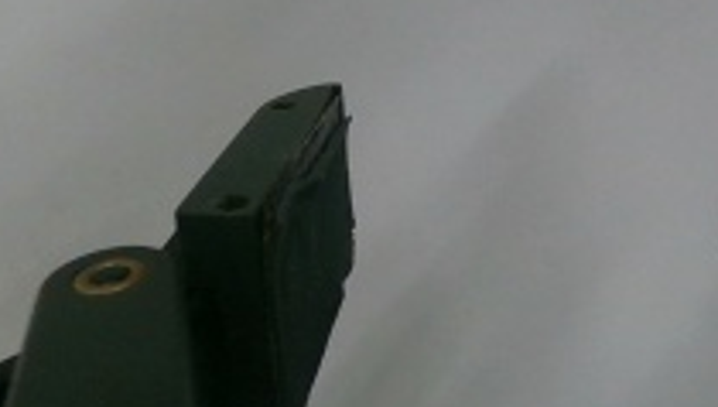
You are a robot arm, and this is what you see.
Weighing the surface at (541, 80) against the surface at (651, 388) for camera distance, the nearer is the surface at (651, 388).
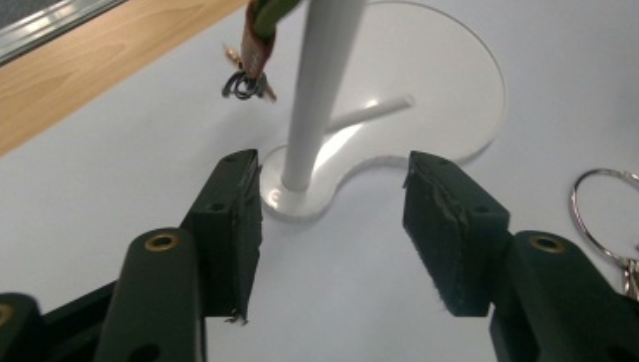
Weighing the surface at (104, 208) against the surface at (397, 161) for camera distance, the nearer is the surface at (104, 208).
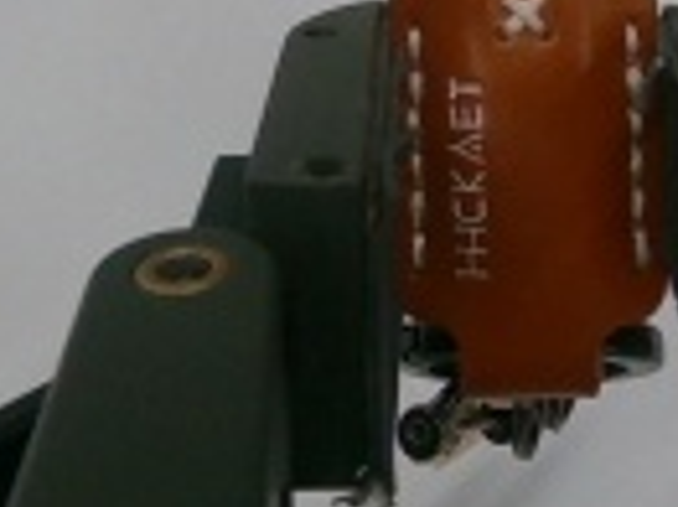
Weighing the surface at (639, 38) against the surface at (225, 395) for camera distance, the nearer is the surface at (225, 395).
